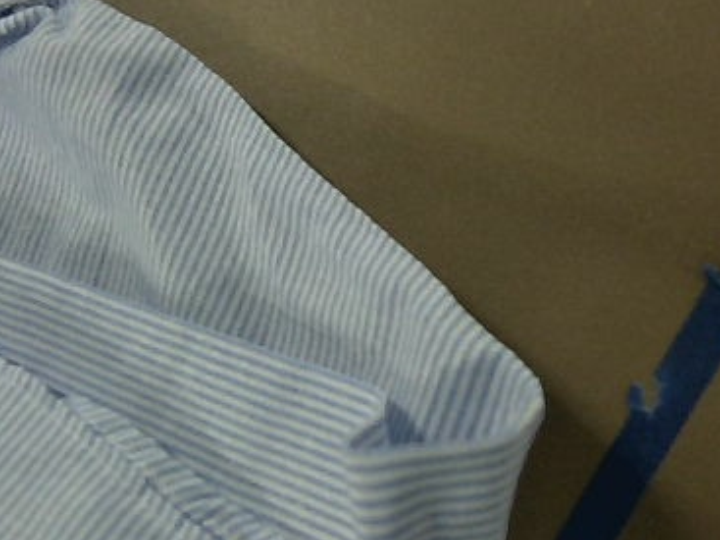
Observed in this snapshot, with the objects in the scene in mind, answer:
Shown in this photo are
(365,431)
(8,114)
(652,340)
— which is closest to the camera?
(365,431)

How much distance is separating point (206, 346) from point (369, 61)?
0.080 meters

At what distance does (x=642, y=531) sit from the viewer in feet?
0.621

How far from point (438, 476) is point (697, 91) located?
4.01 inches

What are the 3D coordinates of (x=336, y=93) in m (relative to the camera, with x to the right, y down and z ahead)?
(-0.006, -0.042, 0.214)

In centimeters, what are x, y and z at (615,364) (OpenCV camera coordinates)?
(5.3, 2.0, 19.3)

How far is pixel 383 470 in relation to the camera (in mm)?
147

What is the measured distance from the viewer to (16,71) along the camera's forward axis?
21.0 centimetres

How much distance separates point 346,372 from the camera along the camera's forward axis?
18.1 centimetres

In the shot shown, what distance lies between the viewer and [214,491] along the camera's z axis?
6.73 inches

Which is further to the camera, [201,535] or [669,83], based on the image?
[669,83]

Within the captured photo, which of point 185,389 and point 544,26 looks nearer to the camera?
point 185,389

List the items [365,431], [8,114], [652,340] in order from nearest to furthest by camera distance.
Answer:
[365,431]
[652,340]
[8,114]

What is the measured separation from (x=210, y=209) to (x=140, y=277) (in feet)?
0.071

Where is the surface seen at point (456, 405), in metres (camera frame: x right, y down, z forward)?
(0.017, 0.025, 0.167)

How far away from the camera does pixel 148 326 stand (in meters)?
0.182

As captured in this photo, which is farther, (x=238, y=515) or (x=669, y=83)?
(x=669, y=83)

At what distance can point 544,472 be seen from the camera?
19.5 centimetres

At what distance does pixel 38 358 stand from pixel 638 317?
0.414ft

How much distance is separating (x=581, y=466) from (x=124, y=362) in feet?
0.318

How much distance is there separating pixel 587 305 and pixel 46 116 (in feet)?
0.423

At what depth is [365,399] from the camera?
0.162m

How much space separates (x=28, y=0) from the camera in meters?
0.216
